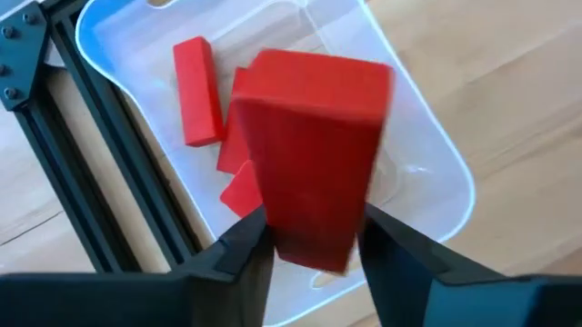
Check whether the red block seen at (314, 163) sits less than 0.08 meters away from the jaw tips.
yes
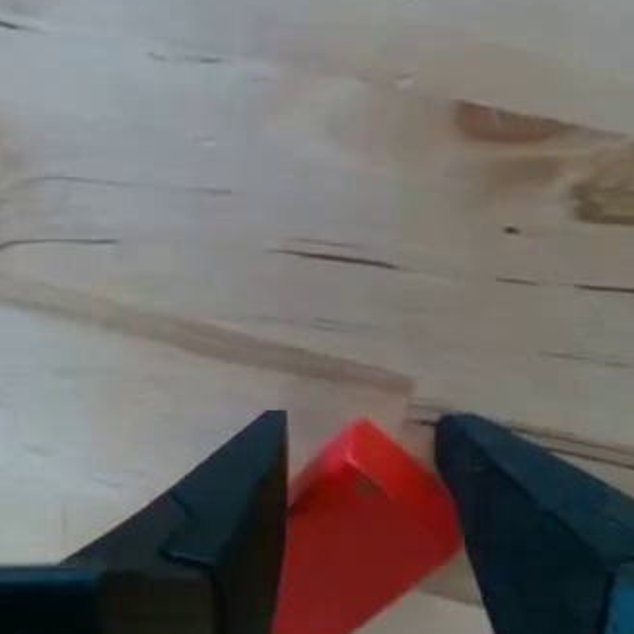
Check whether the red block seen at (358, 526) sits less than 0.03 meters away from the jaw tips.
yes
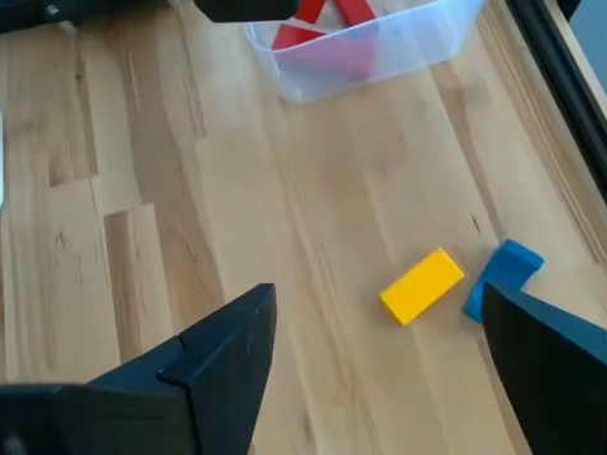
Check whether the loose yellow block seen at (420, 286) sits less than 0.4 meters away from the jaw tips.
yes
